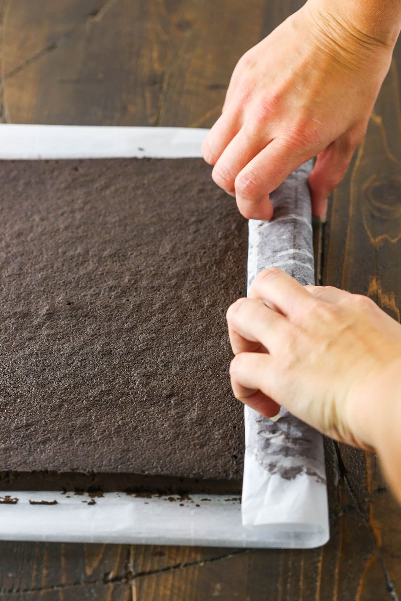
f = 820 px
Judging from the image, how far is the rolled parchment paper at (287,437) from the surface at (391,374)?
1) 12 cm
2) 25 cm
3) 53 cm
1
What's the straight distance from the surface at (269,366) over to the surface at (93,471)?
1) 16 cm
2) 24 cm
1
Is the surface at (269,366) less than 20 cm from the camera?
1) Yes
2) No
2
